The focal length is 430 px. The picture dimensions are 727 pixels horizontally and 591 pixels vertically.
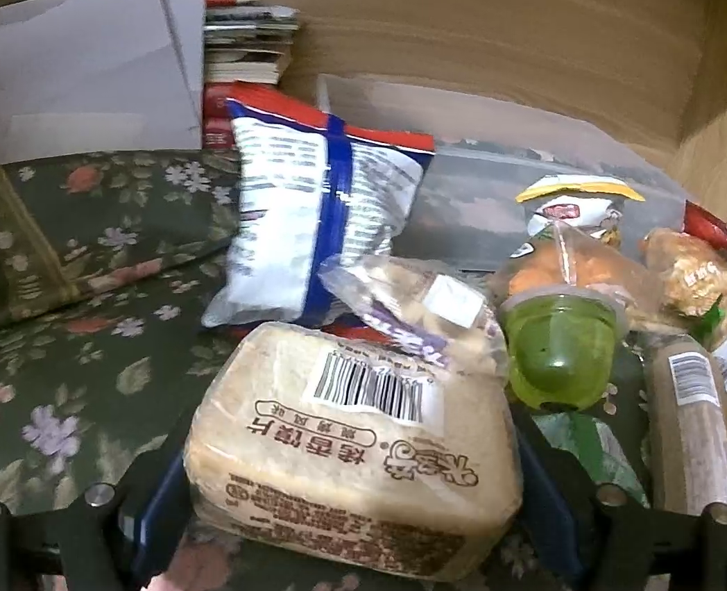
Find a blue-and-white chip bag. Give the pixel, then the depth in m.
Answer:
[315, 209], 0.148 m

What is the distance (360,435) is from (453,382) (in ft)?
0.107

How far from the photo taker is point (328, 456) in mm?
83

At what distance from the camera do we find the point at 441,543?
0.265 ft

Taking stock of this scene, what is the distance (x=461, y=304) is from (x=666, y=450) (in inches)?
4.22

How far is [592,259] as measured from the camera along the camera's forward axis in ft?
0.557

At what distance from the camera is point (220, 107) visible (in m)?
0.290

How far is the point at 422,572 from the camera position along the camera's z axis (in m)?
0.089

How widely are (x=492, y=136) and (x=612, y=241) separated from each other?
272 mm

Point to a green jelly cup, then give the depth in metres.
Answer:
[562,348], 0.145 metres

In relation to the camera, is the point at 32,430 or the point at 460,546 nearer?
the point at 460,546

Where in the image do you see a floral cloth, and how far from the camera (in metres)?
(10, 389), 0.119 metres

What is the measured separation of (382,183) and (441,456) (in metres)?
0.108

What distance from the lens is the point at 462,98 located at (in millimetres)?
403

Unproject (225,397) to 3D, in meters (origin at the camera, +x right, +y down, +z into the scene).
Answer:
(-0.031, 0.023, 0.089)

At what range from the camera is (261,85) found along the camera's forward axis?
0.933ft

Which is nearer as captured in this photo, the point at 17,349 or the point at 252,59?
the point at 17,349

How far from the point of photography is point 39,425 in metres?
0.113

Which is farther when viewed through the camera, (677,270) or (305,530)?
(677,270)

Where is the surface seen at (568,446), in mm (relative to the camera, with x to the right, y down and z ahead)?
(63, 46, 114)
